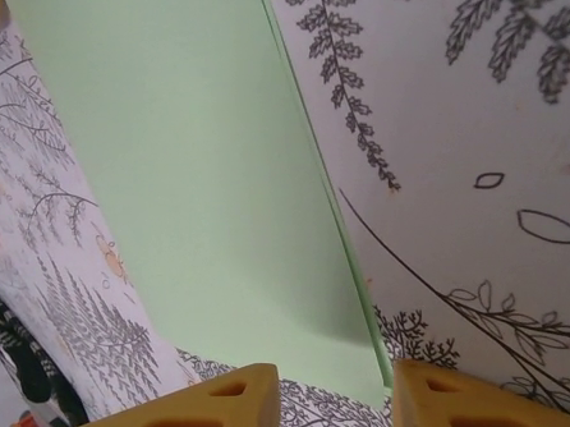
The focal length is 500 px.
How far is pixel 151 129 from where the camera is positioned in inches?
4.67

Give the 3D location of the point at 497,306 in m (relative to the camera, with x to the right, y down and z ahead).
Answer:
(0.030, 0.013, 0.070)

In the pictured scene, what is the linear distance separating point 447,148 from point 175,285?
0.106m

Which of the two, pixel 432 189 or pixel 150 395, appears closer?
pixel 432 189

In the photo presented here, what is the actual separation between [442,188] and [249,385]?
0.044 meters

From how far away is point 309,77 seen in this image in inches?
2.99

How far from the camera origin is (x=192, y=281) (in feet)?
0.465

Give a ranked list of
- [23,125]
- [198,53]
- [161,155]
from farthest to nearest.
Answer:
[23,125], [161,155], [198,53]

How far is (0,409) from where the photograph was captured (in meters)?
0.711

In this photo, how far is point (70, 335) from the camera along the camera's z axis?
0.294 metres

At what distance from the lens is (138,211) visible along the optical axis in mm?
146

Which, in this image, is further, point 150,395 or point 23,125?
point 150,395

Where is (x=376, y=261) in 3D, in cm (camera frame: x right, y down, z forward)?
(1.5, 0.8, 8.4)

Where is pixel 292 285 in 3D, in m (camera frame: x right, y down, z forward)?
(0.002, 0.015, 0.107)

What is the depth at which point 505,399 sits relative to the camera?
7.3cm

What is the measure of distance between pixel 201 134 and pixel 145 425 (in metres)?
0.056

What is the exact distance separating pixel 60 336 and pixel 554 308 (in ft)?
1.024

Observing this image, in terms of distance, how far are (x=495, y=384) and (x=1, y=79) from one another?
17.9cm

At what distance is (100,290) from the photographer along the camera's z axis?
0.693ft

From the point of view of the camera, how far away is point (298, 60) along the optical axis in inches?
3.00

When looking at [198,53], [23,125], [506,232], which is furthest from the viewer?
[23,125]

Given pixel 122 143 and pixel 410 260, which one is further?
pixel 122 143
